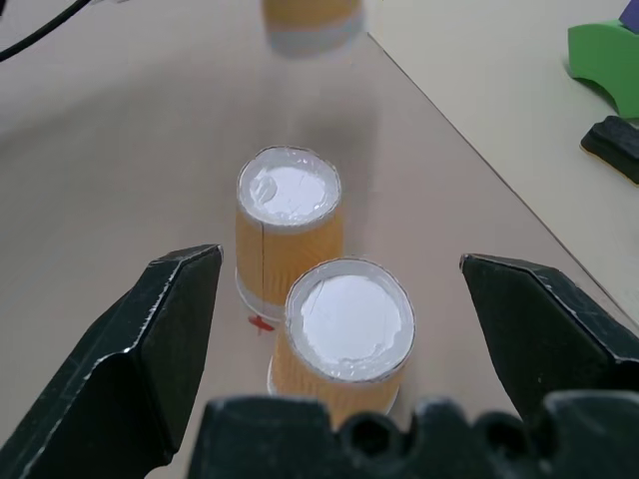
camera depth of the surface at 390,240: 0.286 m
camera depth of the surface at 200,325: 0.084 m
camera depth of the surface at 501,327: 0.085 m
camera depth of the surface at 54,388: 0.054 m
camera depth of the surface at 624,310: 0.262 m
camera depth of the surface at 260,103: 0.375 m
